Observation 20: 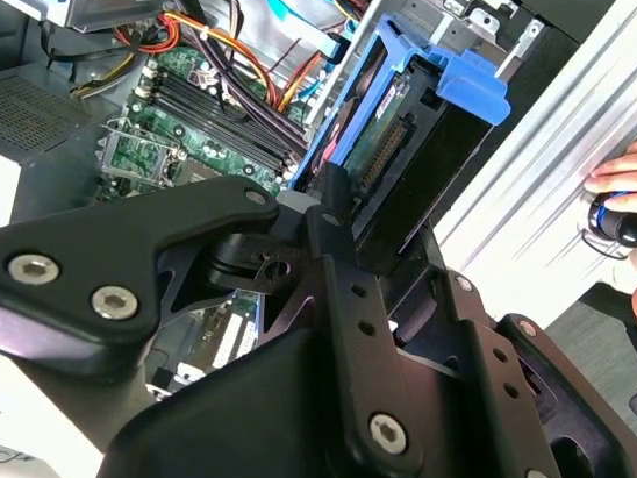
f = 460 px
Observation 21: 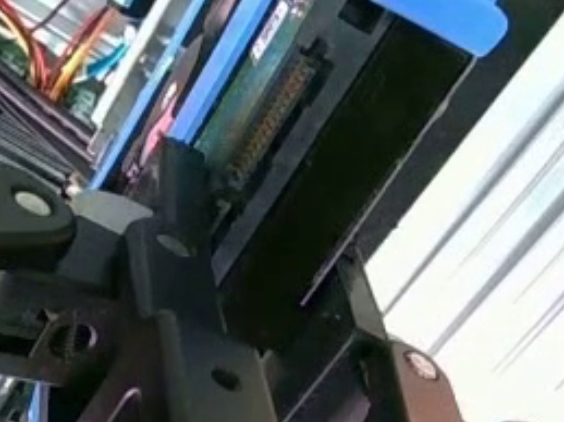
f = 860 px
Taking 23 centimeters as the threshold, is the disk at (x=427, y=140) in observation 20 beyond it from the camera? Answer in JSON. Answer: {"answer": false}
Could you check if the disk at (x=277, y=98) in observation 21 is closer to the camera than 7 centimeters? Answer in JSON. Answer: {"answer": false}
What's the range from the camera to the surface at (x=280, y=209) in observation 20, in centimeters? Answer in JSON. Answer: {"answer_cm": 12.4}
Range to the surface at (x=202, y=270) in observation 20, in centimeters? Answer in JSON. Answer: {"answer_cm": 10.9}
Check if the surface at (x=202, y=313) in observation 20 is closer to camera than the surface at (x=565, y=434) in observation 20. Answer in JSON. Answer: {"answer": false}
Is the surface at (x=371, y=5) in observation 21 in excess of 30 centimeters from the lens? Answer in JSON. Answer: {"answer": false}
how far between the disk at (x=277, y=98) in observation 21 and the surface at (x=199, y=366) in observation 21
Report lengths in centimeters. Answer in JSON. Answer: {"answer_cm": 6.0}
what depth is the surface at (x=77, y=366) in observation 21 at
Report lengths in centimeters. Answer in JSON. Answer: {"answer_cm": 11.0}
